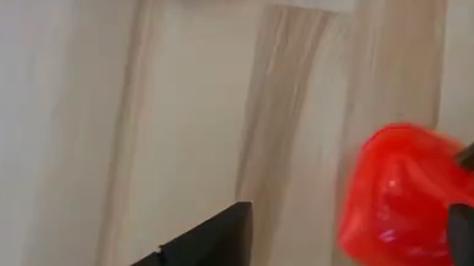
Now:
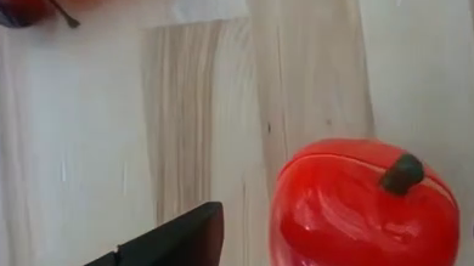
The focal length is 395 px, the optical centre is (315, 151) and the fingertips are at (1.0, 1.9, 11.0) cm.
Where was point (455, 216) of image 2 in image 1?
out of view
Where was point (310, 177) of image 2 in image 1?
[396, 147]
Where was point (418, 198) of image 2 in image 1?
out of view
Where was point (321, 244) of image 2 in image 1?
[395, 199]
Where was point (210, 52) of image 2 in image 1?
[316, 35]
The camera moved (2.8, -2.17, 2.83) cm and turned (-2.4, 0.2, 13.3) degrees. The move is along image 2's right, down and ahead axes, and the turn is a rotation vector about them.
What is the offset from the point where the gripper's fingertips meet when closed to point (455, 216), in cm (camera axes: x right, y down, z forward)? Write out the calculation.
In image 1: out of view, so can't triangulate
Estimated depth ≈ 10.8 cm
Right of the camera = (x − centre x) × depth ÷ focal length = (455 − 315) × 10.8 ÷ 395 = 3.8 cm
Down from the camera = (y − centre y) × depth ÷ focal length = (216 − 151) × 10.8 ÷ 395 = 1.8 cm
Offset = (right, down, depth) − fingertips = (3.8, 1.8, 10.8) − (1.0, 1.9, 11.0) = (2.8, -0.1, -0.2) cm
Between the fingers? maybe
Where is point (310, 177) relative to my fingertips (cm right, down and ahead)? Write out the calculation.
In image 1: (396, 147)
Lens distortion: small
Without the rotation = (396, 147) rotated by (2.4, -0.2, -13.3) degrees = (390, 112)
Disparity in x = 390 − 310 = 80 px
Pixels from centre = 390 − 315 = 75 px
Depth = (focal length × move right − pixels from centre × move ahead) ÷ disparity = (395 × 2.8 − 75 × 2.83) ÷ 80 = (1106 − 212.25) ÷ 80 = 893.75 ÷ 80 = 11.2 cm
Right of the camera = (x − centre x) × depth ÷ focal length = (310 − 315) × 11.2 ÷ 395 = -0.1 cm
Down from the camera = (y − centre y) × depth ÷ focal length = (177 − 151) × 11.2 ÷ 395 = 0.7 cm
Offset = (right, down, depth) − fingertips = (-0.1, 0.7, 11.2) − (1.0, 1.9, 11.0) = (-1.1, -1.2, 0.2) cm
Between the fingers? maybe
